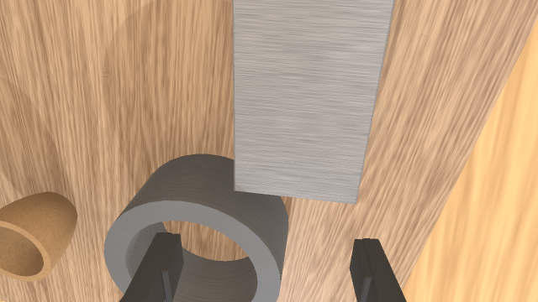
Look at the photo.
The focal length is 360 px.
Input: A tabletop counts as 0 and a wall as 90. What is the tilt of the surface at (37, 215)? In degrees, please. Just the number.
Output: 84
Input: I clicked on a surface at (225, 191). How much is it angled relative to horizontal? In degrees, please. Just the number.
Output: 90
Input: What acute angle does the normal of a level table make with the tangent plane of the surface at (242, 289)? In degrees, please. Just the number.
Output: 0
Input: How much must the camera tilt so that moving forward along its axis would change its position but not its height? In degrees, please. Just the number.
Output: 60
